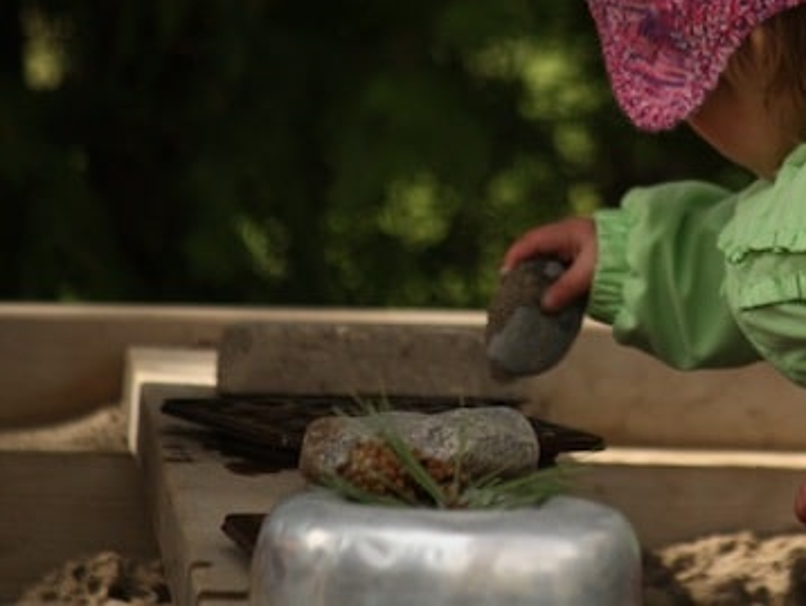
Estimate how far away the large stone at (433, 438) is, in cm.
298.8
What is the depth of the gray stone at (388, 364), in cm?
351.1
